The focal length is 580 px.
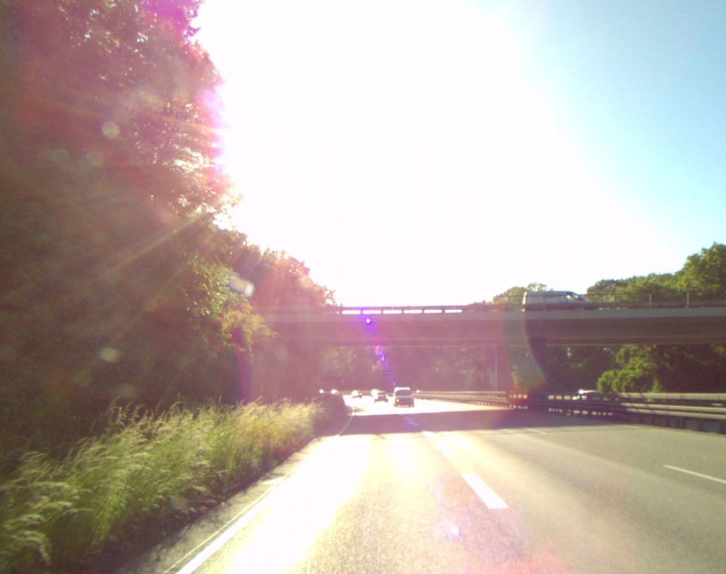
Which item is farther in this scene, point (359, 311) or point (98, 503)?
point (359, 311)

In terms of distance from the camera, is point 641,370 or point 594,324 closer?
point 594,324

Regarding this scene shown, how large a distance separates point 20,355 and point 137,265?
5353mm

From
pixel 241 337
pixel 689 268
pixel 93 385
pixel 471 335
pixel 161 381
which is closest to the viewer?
pixel 93 385

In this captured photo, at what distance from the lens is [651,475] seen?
9628 millimetres

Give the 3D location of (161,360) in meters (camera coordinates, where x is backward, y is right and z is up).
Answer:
(-16.32, -5.52, -2.10)

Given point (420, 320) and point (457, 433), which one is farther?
point (420, 320)

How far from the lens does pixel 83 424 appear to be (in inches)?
456

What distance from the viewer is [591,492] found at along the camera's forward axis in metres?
8.27

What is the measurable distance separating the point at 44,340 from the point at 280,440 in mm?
5636

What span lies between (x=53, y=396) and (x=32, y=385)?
0.36m

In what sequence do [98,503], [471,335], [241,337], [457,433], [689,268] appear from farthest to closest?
[689,268], [471,335], [241,337], [457,433], [98,503]

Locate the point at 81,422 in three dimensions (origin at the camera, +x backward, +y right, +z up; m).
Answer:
(-11.63, -5.59, -2.73)

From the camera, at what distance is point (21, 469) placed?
918 centimetres

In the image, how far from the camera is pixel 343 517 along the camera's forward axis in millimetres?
7398

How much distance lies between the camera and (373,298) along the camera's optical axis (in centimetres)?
3726

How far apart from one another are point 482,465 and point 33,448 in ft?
27.5

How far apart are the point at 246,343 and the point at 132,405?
35.6ft

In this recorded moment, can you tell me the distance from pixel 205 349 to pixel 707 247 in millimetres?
49735

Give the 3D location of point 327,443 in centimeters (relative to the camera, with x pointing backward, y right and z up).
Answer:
(-1840, -114, -509)

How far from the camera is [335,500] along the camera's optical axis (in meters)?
8.61

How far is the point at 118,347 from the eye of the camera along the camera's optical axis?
13.6m

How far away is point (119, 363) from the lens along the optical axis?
13606 millimetres
